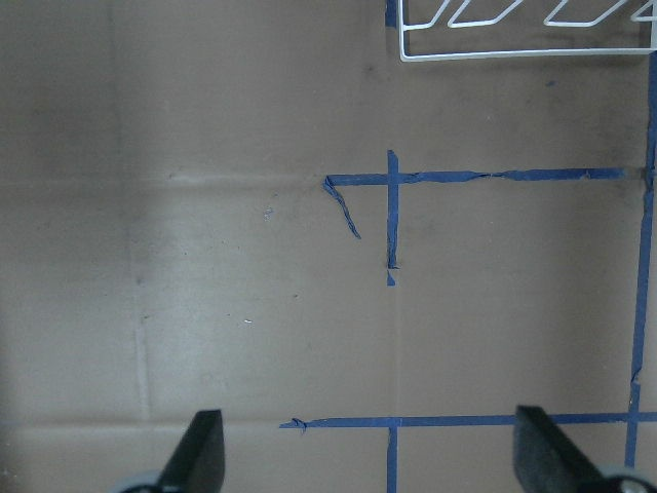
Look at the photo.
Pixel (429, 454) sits 484 millimetres from the camera.
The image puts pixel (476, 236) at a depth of 454 millimetres.
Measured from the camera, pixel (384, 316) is 466 millimetres away.
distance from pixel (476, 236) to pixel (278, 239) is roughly 189 millimetres
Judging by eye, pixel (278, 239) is 456 millimetres from the camera.
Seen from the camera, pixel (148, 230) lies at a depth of 456 millimetres.
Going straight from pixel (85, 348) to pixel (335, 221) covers 278 millimetres.
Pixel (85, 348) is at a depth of 473 millimetres.
